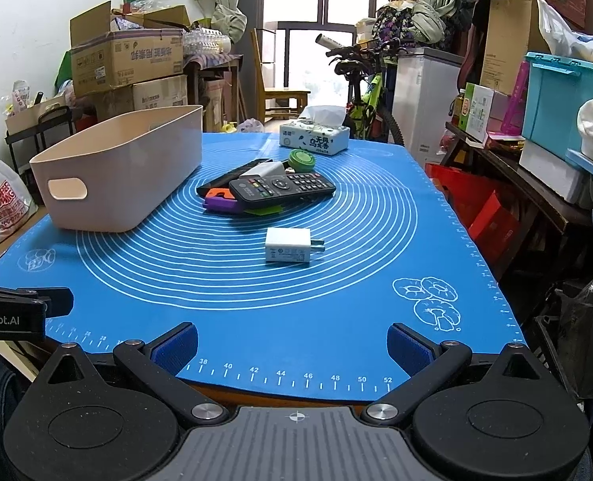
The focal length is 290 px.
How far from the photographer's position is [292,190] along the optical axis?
38.9 centimetres

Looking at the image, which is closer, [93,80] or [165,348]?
[165,348]

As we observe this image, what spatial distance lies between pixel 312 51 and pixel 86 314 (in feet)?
11.054

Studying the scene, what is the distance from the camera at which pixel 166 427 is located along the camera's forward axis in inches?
1.84

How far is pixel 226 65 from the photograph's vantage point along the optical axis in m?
1.622

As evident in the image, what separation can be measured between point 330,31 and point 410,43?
1.357 m

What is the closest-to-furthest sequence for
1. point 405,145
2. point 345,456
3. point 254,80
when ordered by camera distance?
1. point 345,456
2. point 405,145
3. point 254,80

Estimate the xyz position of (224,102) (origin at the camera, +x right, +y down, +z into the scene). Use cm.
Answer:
(-48.2, -93.9, 181.3)

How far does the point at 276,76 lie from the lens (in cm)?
292.7

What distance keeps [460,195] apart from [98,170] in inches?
45.10

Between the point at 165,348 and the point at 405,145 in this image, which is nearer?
the point at 165,348

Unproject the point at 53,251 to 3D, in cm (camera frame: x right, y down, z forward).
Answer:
(-33.2, 0.9, 30.6)

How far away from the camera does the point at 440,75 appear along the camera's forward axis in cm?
121.7

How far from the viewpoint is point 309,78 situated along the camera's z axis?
2972 millimetres

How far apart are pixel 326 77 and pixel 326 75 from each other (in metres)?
0.019

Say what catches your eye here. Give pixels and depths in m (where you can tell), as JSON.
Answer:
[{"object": "white charger plug", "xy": [289, 246], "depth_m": 0.295}, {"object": "black remote", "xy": [282, 185], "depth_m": 0.387}, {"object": "bicycle", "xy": [362, 97]}, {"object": "beige plastic bin", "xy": [115, 177], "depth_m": 0.293}, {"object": "blue mat", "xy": [338, 296], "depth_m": 0.267}, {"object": "tissue box", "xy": [315, 136], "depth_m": 0.599}]

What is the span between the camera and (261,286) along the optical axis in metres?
0.275

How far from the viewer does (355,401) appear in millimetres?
180
